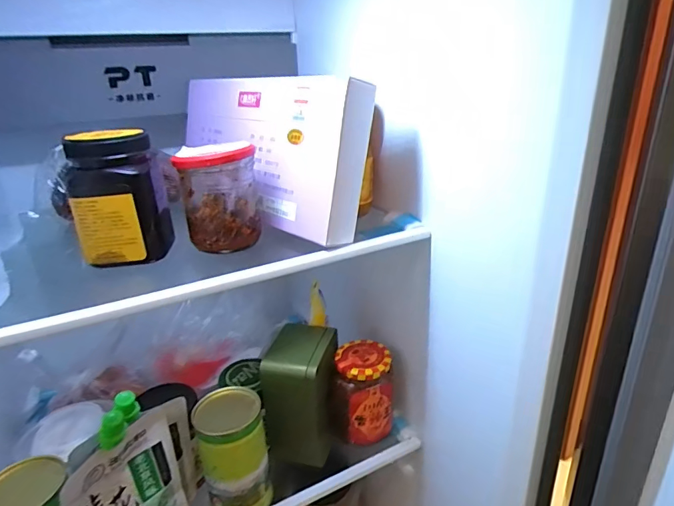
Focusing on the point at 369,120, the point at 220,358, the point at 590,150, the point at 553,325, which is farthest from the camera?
the point at 220,358

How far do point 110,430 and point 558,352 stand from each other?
13.90 inches

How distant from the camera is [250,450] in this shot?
0.421 meters

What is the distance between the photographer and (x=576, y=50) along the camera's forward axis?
267mm

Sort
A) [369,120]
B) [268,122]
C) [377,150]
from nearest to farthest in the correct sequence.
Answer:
[369,120] < [268,122] < [377,150]

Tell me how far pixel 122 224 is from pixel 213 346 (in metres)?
0.305

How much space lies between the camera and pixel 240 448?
0.413 metres

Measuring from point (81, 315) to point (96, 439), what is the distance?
0.116 meters

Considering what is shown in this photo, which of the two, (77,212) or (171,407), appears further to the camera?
(171,407)

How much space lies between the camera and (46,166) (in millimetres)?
433

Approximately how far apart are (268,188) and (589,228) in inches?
10.75

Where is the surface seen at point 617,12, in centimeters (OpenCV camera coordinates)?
(16.0, -13.7, 25.1)

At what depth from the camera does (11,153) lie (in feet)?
1.393

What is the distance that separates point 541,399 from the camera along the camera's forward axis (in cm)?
35.9

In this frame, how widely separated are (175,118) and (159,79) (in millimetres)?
49

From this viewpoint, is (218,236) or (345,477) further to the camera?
(345,477)

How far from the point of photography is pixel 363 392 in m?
0.496

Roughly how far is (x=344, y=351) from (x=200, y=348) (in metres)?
0.217

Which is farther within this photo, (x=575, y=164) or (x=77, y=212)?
(x=77, y=212)

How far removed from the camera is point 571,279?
12.54 inches

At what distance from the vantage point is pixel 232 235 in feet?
1.268

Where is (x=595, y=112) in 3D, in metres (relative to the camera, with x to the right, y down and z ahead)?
(0.160, -0.086, 0.272)

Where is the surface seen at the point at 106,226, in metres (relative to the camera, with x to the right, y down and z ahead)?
(-0.183, -0.021, 0.352)
